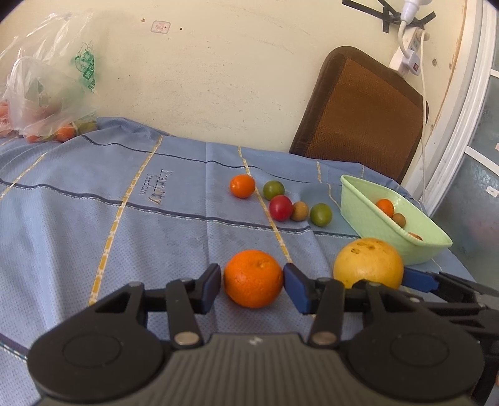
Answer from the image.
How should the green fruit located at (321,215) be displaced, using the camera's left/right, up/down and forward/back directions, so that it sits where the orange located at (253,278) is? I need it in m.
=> Left: 0.081 meters; down: 0.037 meters; back: 0.141 meters.
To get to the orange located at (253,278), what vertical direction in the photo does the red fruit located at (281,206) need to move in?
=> Down.
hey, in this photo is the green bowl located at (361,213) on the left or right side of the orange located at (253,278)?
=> Right.
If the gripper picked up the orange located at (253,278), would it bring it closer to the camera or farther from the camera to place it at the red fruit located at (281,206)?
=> Farther.
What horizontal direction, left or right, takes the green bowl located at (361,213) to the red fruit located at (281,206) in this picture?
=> Left.
